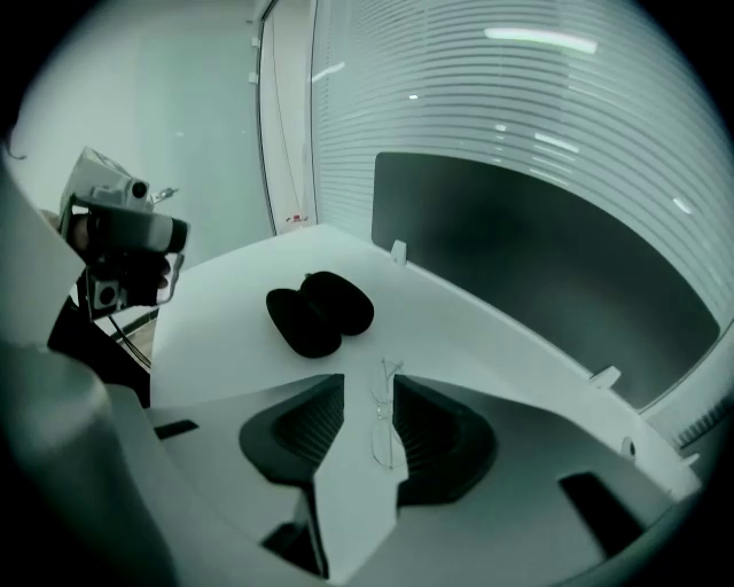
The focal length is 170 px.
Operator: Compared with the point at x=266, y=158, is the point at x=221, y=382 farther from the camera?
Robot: no
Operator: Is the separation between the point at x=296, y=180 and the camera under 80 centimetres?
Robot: no
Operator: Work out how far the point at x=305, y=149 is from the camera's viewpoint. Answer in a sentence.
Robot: It's 50.7 centimetres away.
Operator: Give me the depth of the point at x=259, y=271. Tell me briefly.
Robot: Around 38.0 centimetres.
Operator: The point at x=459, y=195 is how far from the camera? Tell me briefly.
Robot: About 25.0 centimetres from the camera.
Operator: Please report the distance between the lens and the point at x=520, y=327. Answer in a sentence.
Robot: I'd estimate 25.5 centimetres.
